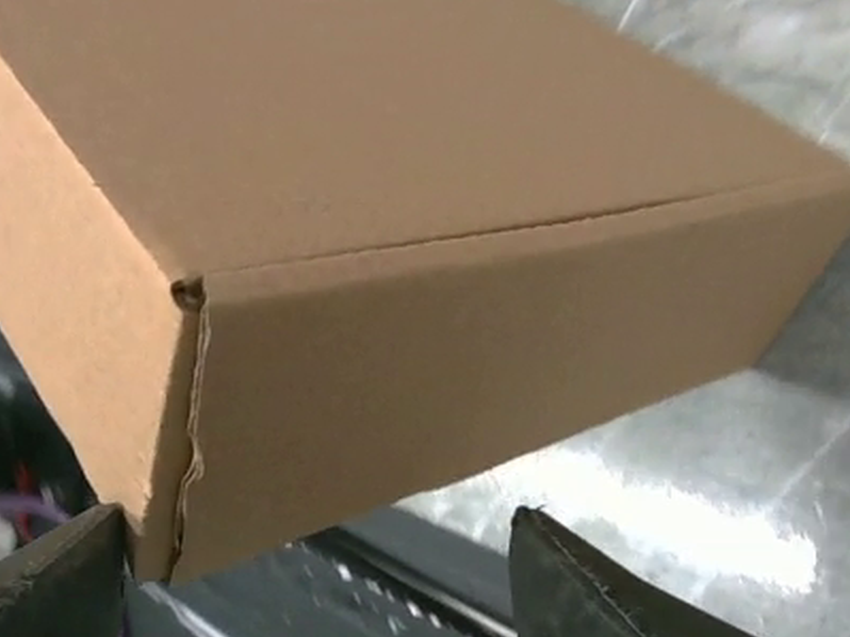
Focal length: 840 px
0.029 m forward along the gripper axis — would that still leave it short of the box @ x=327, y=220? no
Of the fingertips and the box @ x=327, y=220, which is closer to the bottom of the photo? the fingertips
